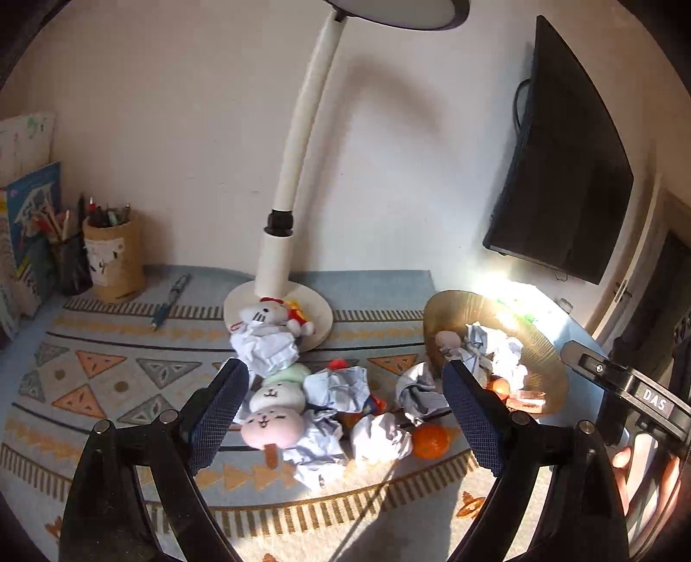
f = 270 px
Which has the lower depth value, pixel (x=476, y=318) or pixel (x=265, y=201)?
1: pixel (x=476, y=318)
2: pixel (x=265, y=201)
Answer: 2: pixel (x=265, y=201)
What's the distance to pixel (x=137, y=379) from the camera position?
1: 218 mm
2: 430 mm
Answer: 1: 218 mm
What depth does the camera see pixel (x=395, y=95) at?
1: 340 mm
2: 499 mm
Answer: 1: 340 mm
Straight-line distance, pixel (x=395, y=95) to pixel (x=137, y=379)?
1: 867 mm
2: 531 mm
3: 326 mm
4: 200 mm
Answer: 2: 531 mm
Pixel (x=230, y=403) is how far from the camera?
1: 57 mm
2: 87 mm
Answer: 2: 87 mm
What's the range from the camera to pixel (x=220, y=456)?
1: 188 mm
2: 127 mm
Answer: 1: 188 mm
